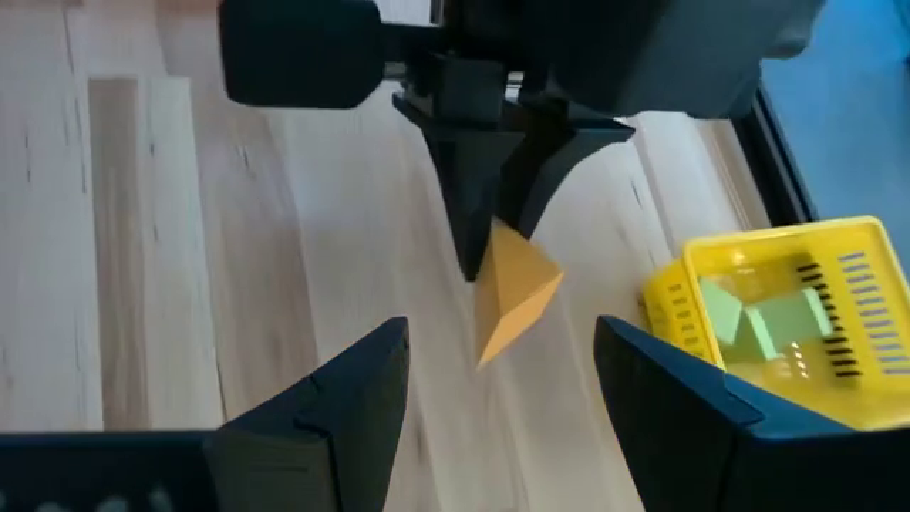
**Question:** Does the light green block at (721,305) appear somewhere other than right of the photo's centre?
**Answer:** No.

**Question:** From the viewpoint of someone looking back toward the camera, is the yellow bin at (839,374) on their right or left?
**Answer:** Left.

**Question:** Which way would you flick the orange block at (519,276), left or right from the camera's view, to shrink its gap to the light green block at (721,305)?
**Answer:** Right.

